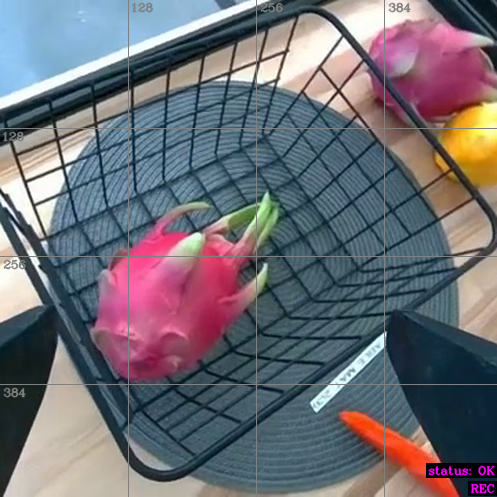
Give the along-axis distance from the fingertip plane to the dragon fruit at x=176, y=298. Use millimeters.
Approx. 153 mm.
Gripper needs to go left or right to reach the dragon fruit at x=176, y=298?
Left.
